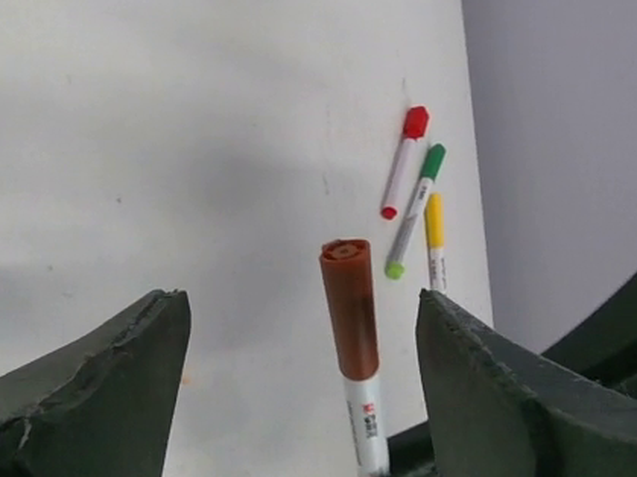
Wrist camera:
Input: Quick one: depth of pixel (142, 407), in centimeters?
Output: I'd estimate 11.2 cm.
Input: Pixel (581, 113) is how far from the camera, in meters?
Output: The camera is 0.582 m from pixel (581, 113).
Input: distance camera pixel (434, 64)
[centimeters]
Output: Roughly 51.4 cm.
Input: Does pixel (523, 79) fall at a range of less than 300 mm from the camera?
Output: nope
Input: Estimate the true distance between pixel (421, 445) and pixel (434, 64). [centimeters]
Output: ~39.5 cm
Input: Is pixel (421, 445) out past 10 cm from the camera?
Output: yep
